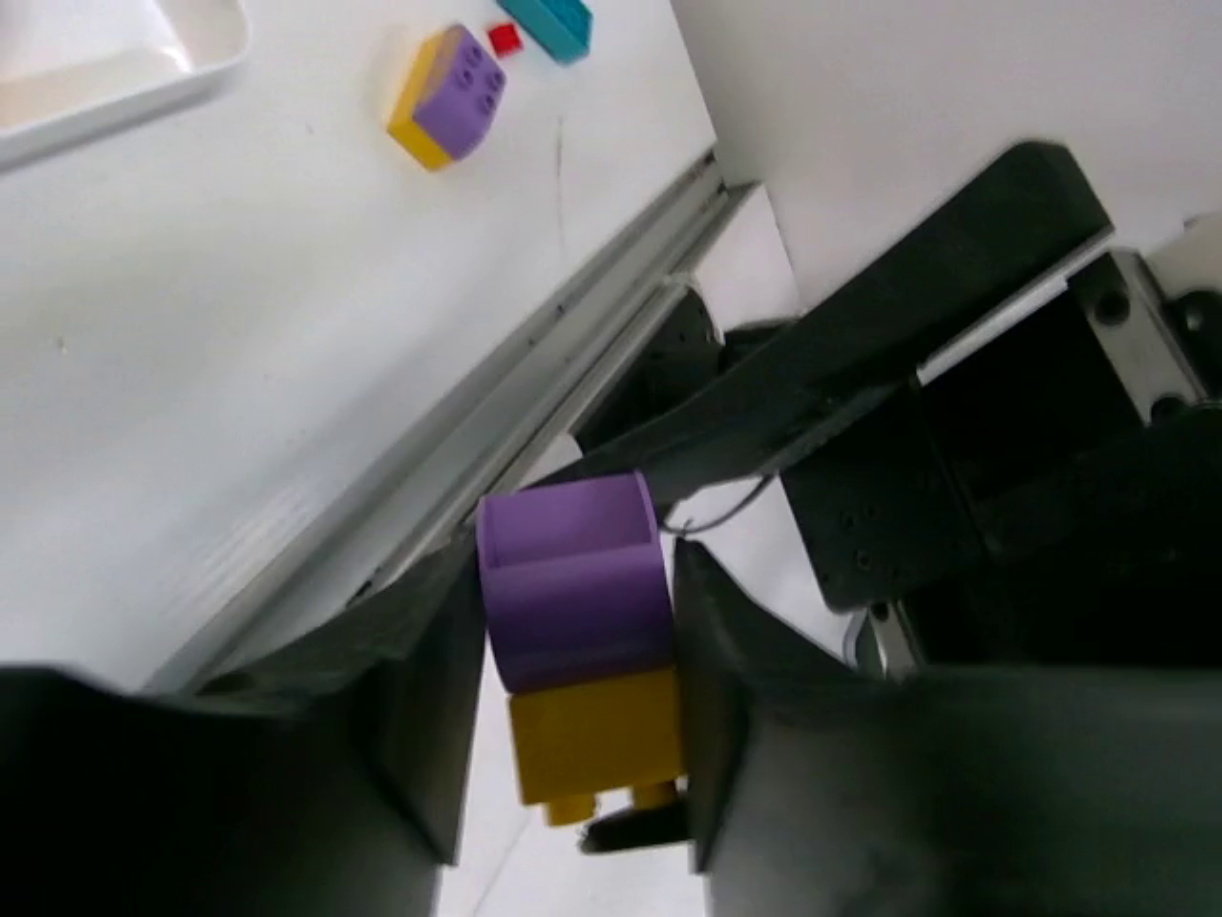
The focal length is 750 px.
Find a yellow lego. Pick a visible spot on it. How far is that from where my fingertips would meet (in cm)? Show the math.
Where the fingertips would meet: pixel (580, 549), depth ≈ 14.9 cm
Yellow lego: pixel (596, 736), depth ≈ 13.2 cm
Forward = object depth − fingertip depth = 13.2 − 14.9 = -1.7 cm
Right of the fingertips ≈ 0.4 cm
Down from the fingertips ≈ 3.1 cm
Straight-line distance = √(forward² + right² + down²) = √((-1.7)² + 0.4² + 3.1²) = 3.6 cm
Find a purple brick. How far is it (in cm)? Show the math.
Location: (464, 86)
Edge pixels: (441, 145), (481, 46)
Span in the image = √((481 − 441)² + (145 − 46)²) = 107 px
True span ≈ 5.3 cm
Depth = focal length × true span ÷ span in the image = 750 × 5.3 ÷ 107 = 37.1 cm
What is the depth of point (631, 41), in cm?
56.0
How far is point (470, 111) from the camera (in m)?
0.36
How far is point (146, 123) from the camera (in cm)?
27.7
